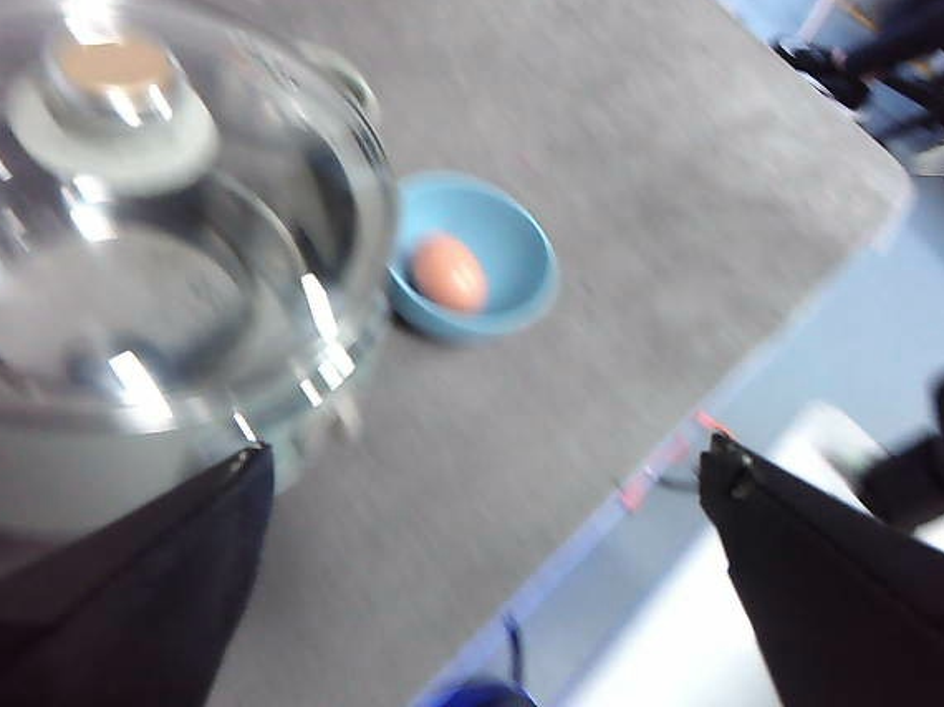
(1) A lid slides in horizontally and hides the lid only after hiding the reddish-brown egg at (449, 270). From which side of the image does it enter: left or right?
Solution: right
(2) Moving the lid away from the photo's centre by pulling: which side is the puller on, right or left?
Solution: left
